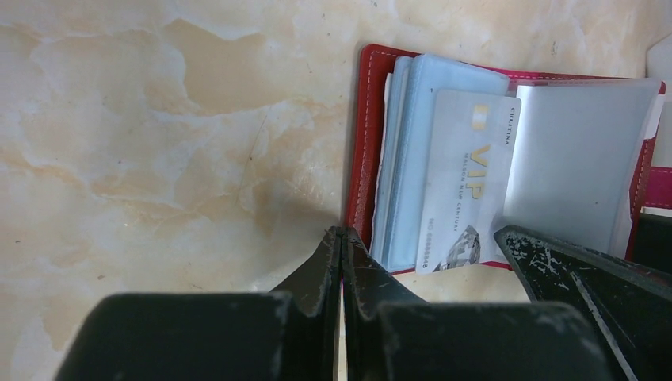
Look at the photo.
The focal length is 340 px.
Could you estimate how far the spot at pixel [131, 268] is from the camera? 11.9 centimetres.
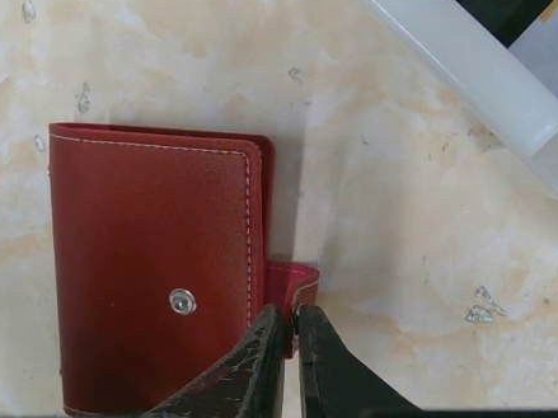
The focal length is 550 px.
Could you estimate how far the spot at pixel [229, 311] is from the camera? 16.9 centimetres.
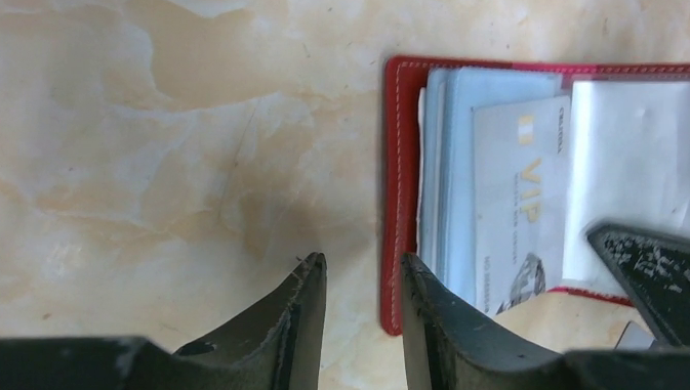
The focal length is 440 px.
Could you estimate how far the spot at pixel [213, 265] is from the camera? 13.7 centimetres.
